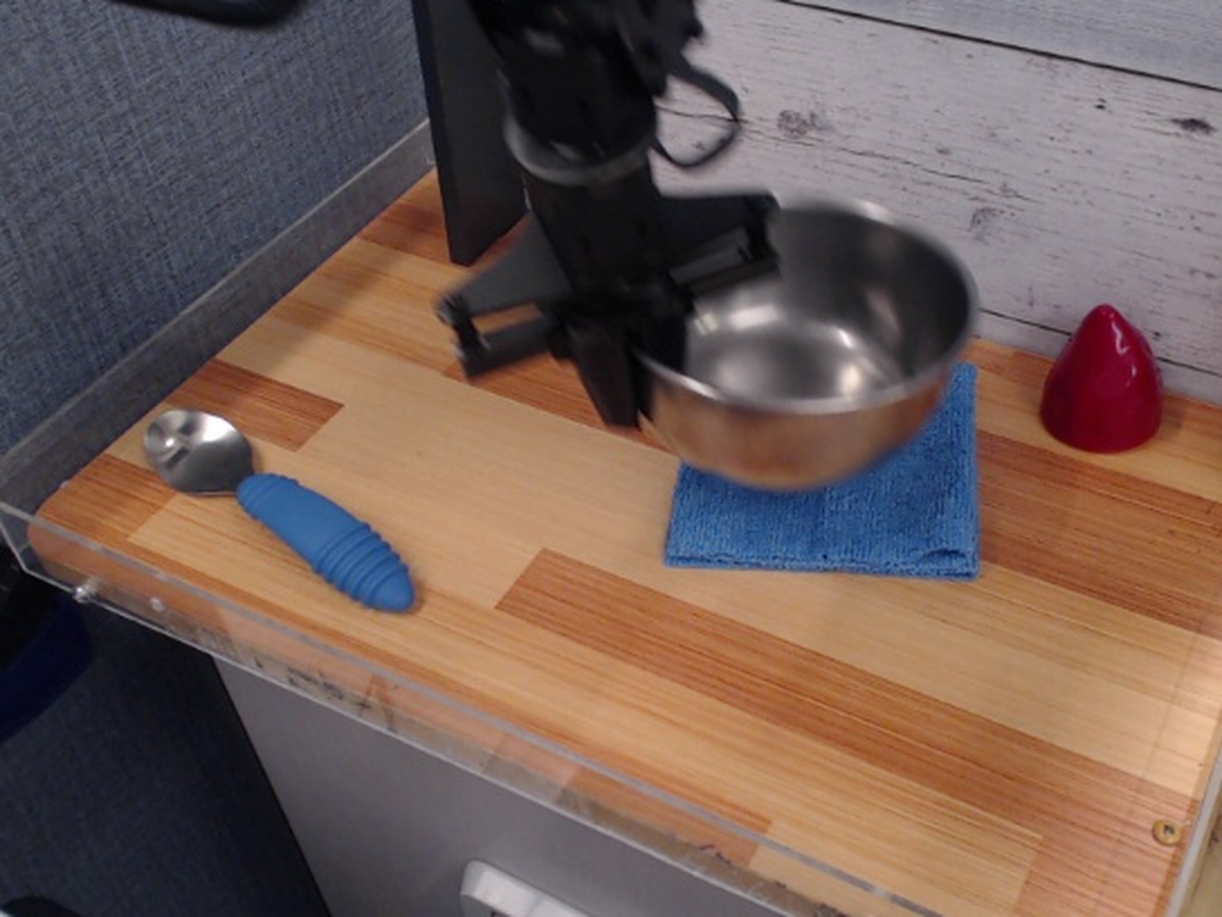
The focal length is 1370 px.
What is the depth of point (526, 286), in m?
0.393
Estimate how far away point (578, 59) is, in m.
0.334
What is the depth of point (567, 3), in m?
0.339
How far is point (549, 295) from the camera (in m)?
0.390
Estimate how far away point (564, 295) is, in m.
0.391
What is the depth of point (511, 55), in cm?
34.0
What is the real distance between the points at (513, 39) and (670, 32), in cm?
4.0
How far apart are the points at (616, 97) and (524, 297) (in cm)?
6.9
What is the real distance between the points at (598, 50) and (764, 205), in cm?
8.9
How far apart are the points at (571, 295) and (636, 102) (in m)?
0.061
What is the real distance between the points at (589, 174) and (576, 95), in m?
0.020
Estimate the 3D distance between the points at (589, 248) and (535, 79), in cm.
5.3
